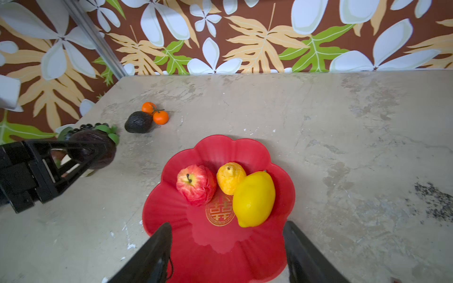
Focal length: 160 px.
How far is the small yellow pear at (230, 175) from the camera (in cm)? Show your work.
Physical size ≈ 5.3 cm
Endpoints: (221, 189), (238, 164)
Apparent size = √((238 - 221)² + (189 - 164)²) = 30 px
Distance from the camera = focal length × physical size / apparent size = 160 × 5.3 / 30 = 28.3 cm
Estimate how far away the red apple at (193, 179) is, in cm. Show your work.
Physical size ≈ 7.1 cm
Endpoints: (183, 168), (211, 199)
Apparent size = √((211 - 183)² + (199 - 168)²) = 42 px
Distance from the camera = focal length × physical size / apparent size = 160 × 7.1 / 42 = 27.0 cm
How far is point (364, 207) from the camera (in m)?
0.259
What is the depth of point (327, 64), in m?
0.488
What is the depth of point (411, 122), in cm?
32.8
